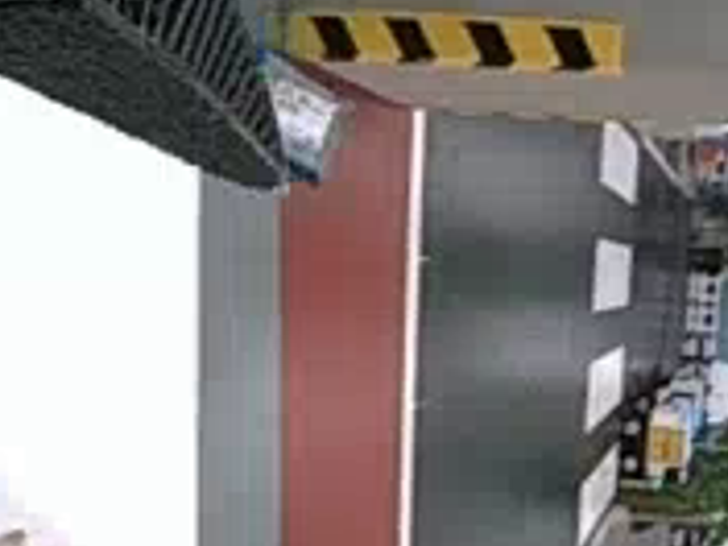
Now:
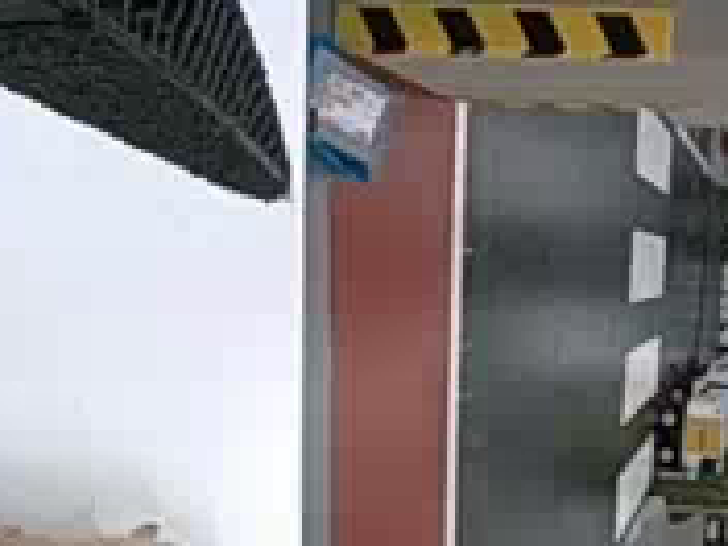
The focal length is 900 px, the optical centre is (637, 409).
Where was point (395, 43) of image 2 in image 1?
[345, 50]
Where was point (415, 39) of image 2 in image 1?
[366, 47]
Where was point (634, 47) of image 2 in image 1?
[584, 60]
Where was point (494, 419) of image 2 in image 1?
[451, 428]
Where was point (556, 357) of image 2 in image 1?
[516, 366]
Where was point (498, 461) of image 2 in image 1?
[455, 470]
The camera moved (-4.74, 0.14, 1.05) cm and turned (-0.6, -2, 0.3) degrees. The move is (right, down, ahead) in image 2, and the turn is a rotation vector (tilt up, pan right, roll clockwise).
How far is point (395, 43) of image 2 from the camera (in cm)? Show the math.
Match in image 1: (345, 50)
Lens distortion: small
Corrected for the turn = (345, 50) rotated by (0.6, 2, -0.3) degrees = (376, 44)
Parallax in x = 376 − 395 = -19 px
Pixels from centre = 376 − 637 = -261 px
Depth = (focal length × move right − pixels from centre × move ahead) ÷ parallax = (900 × (-4.74) − (-261) × 1.05) ÷ (-19) = (-4266 − (-274.05)) ÷ (-19) = -3991.95 ÷ (-19) = 210.1 cm
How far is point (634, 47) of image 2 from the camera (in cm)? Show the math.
Match in image 1: (584, 60)
Lens distortion: small
Corrected for the turn = (584, 60) rotated by (0.6, 2, -0.3) degrees = (613, 50)
Parallax in x = 613 − 634 = -21 px
Pixels from centre = 613 − 637 = -24 px
Depth = (focal length × move right − pixels from centre × move ahead) ÷ parallax = (900 × (-4.74) − (-24) × 1.05) ÷ (-21) = (-4266 − (-25.2)) ÷ (-21) = -4240.8 ÷ (-21) = 201.9 cm
